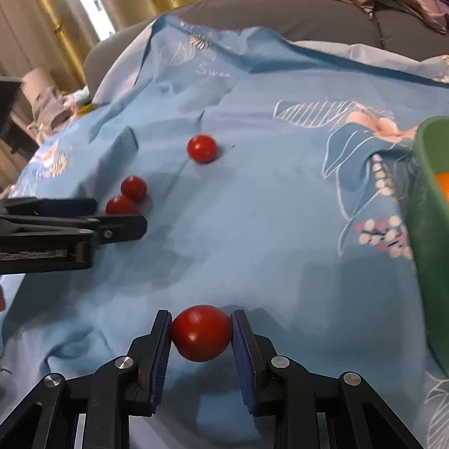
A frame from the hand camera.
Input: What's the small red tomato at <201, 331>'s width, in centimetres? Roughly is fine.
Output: Close to 3 centimetres.
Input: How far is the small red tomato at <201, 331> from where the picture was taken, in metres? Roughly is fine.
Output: 0.10 metres or so.
